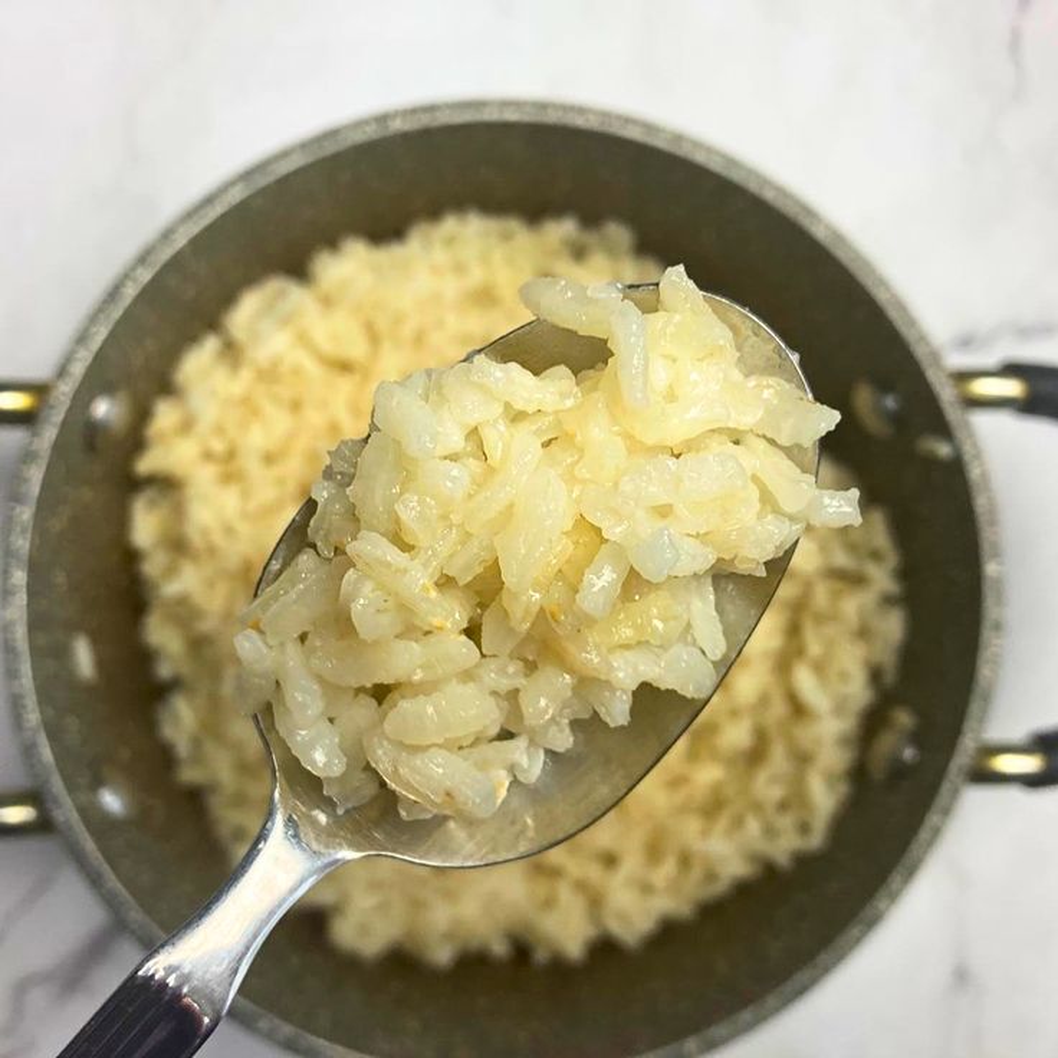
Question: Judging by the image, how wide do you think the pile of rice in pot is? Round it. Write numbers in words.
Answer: Seventeen centimetres

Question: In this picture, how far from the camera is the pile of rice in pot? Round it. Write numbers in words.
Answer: Thirty-eight centimetres

